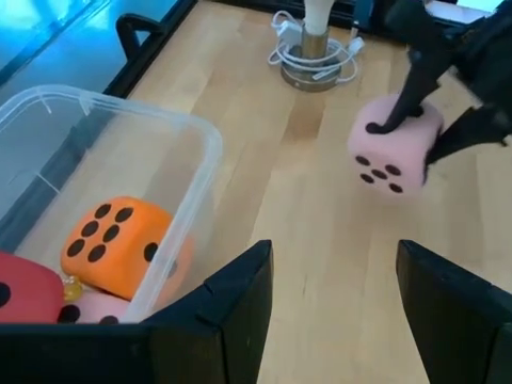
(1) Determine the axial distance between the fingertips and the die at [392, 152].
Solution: 9.8 in
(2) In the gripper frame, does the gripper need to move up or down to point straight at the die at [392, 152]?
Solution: down
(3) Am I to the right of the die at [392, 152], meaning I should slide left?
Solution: no
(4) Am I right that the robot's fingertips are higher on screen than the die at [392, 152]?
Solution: no
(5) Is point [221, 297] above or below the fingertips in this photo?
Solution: below
